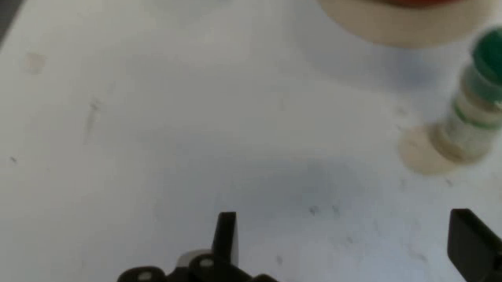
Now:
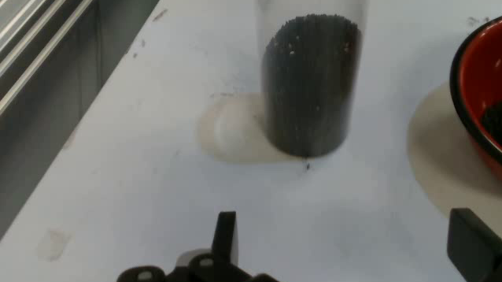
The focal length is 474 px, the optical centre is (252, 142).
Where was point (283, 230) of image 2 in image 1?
[210, 39]
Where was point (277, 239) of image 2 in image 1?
[205, 46]
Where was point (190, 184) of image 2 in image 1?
[135, 12]
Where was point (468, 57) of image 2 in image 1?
out of view
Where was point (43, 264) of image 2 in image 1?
[26, 76]
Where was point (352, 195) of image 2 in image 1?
[263, 10]
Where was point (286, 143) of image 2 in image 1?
out of view
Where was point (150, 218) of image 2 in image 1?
[106, 38]
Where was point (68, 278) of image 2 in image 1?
[47, 84]
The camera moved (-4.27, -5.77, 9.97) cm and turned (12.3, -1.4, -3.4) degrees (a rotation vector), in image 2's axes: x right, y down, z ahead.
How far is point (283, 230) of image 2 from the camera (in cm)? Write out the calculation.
Same point in image 1: (210, 39)
Lens distortion: small
Corrected for the turn = (210, 39) rotated by (-12.3, 1.4, 3.4) degrees = (226, 140)
Parallax in y = 140 - 230 = -90 px
Pixels from centre = 140 - 142 = -2 px
Depth = (focal length * move down - pixels from centre * move ahead) / parallax = (474 * (-5.77) - (-2) * 9.97) / (-90) = (-2734.98 - (-19.94)) / (-90) = -2715.04 / (-90) = 30.2 cm
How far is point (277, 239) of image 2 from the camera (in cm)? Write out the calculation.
Same point in image 1: (205, 46)
Lens distortion: small
Corrected for the turn = (205, 46) rotated by (-12.3, 1.4, 3.4) degrees = (220, 147)
Parallax in y = 147 - 239 = -92 px
Pixels from centre = 147 - 142 = 5 px
Depth = (focal length * move down - pixels from centre * move ahead) / parallax = (474 * (-5.77) - 5 * 9.97) / (-92) = (-2734.98 - 49.85) / (-92) = -2784.83 / (-92) = 30.3 cm
